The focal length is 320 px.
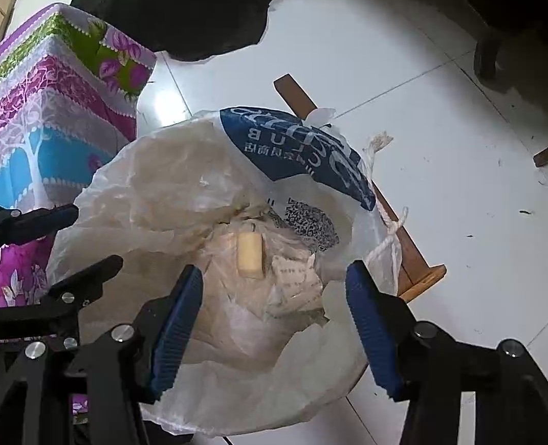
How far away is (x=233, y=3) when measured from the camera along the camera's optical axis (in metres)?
0.856

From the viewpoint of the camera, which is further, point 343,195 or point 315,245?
point 315,245

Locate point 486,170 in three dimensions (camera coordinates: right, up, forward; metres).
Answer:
(0.552, 0.122, 0.671)

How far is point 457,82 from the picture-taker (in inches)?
29.04

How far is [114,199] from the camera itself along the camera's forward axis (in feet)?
0.771

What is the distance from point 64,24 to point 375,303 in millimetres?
517

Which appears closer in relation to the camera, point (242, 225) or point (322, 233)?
point (322, 233)

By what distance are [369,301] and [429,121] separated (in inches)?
31.13

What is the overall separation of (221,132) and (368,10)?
37.53 inches

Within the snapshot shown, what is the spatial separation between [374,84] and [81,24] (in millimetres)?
728

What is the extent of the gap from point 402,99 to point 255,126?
2.278ft

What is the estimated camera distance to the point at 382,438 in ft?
1.850

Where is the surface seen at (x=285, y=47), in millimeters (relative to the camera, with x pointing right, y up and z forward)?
(34, 526, 844)

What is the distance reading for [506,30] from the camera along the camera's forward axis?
0.559 metres

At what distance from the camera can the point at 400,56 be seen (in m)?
0.785

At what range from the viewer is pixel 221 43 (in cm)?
85.9

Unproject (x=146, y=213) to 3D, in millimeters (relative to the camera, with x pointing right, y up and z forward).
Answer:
(-115, 7, 267)

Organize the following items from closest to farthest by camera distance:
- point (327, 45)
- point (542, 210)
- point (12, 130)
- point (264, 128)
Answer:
point (264, 128), point (12, 130), point (542, 210), point (327, 45)

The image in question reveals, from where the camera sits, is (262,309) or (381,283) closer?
(381,283)

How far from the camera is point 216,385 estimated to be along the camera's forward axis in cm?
23.1

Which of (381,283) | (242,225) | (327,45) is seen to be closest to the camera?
(381,283)

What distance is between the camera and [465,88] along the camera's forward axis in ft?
2.394

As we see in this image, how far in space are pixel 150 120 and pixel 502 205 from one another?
1.000 metres
